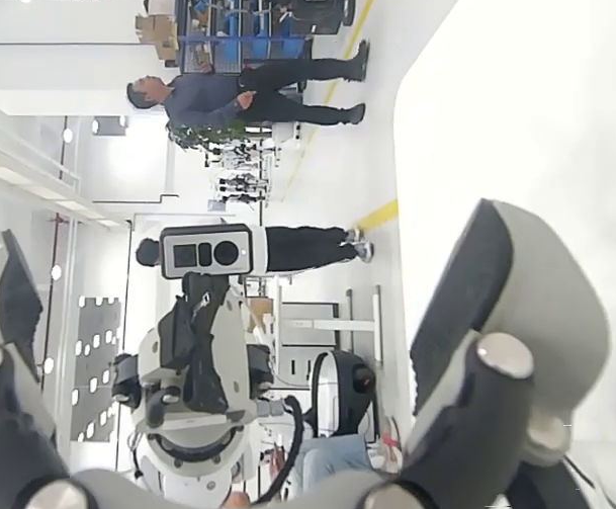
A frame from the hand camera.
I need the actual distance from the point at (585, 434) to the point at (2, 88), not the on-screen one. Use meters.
5.84
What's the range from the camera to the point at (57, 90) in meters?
4.53
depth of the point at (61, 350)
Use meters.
6.31
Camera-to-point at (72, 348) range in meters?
6.33
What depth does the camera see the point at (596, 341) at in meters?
0.09
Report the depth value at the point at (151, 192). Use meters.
6.60
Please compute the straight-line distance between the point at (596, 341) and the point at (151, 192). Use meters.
7.04
